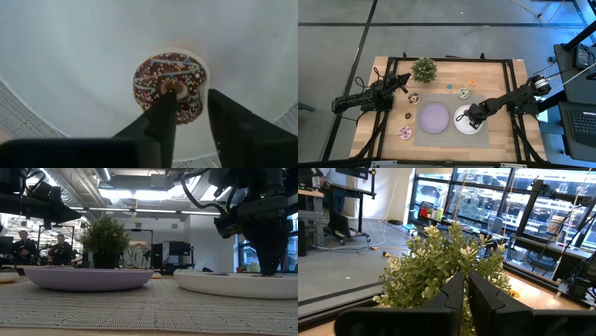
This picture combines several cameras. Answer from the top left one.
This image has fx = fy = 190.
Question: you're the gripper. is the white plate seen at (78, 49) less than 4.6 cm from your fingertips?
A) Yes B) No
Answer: B

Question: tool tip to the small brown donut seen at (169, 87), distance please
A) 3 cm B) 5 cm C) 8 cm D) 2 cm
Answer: D

